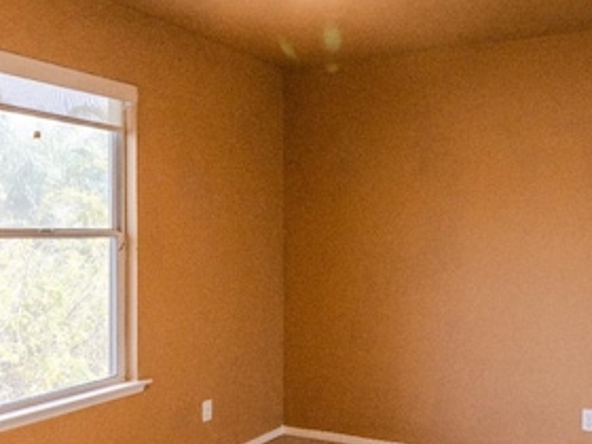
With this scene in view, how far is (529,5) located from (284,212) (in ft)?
6.82

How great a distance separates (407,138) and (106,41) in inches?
72.0

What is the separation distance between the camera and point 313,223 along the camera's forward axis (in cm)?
467

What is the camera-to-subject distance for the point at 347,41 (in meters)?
4.11

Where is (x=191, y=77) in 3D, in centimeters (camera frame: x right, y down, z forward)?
(-57, -80, 399)

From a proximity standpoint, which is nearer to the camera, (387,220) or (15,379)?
(15,379)

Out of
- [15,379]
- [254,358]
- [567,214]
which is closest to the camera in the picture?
[15,379]

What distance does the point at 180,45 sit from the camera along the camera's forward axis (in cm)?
392

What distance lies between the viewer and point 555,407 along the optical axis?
3857 millimetres

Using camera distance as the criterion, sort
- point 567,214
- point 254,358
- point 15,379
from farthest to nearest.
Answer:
point 254,358, point 567,214, point 15,379

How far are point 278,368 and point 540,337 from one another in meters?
1.74

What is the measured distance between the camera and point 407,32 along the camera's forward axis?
392 cm

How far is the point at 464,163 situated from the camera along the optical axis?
13.6 ft

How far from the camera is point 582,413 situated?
3778 millimetres

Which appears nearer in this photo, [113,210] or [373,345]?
[113,210]

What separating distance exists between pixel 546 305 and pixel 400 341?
36.6 inches

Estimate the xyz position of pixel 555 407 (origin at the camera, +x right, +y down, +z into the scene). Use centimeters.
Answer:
(145, 103, 386)

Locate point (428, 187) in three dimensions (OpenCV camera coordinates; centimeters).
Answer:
(81, -21, 426)

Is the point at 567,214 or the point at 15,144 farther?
the point at 567,214

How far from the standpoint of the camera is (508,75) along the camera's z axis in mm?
3998

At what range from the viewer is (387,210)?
4402mm

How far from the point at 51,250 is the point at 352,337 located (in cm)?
201

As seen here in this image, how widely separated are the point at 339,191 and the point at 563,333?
1.62m
